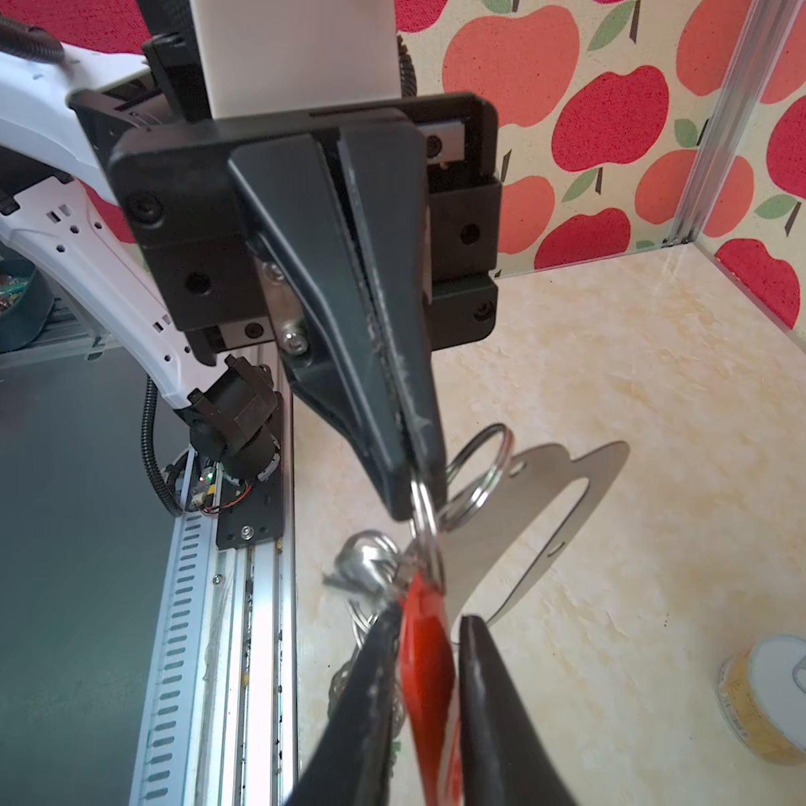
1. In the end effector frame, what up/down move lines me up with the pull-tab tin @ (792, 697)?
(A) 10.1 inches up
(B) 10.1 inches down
B
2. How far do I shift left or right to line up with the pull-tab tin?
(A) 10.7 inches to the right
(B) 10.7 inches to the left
A
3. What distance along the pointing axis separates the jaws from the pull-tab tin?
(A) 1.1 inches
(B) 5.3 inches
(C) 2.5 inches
B
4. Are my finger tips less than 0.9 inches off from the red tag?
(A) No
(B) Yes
B
